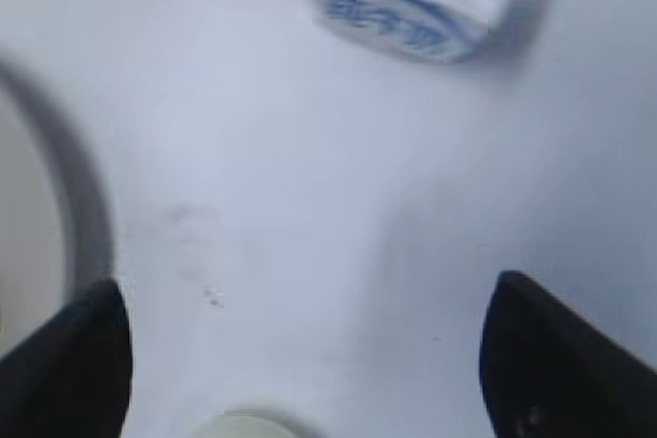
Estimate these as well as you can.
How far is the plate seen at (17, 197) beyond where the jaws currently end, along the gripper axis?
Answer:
Approximately 7.4in.
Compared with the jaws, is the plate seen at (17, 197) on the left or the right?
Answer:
I'd say left.
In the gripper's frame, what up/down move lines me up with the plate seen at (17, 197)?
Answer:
Shift 2.3in down.
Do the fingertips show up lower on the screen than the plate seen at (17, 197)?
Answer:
Yes.
